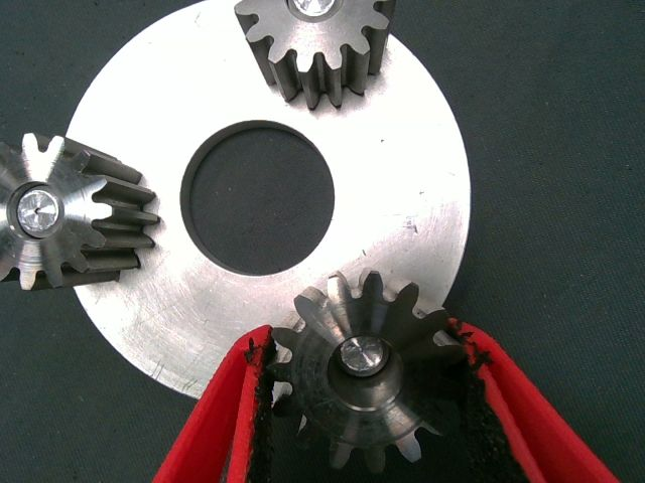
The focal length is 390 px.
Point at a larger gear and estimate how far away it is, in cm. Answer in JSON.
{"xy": [368, 364], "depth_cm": 8.4}
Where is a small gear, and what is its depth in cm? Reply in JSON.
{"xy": [316, 47], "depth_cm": 10.5}
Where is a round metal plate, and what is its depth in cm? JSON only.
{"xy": [184, 83], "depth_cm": 13.2}
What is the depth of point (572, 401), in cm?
13.4
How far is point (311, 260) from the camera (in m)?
0.13
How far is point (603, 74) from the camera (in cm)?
13.6
